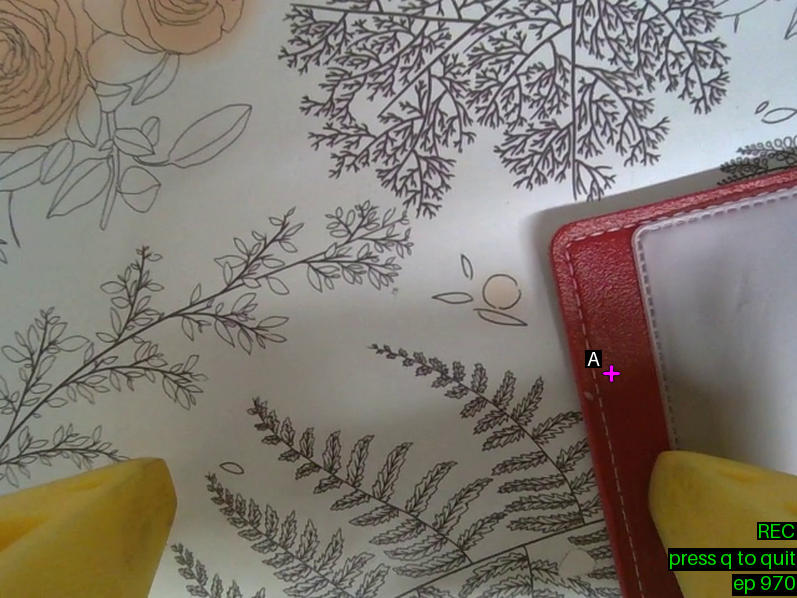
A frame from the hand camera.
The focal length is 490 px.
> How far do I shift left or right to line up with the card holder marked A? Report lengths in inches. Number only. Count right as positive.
+1.5
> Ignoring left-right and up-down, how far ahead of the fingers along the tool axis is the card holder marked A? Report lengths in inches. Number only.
0.3
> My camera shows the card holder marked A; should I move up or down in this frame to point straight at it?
up
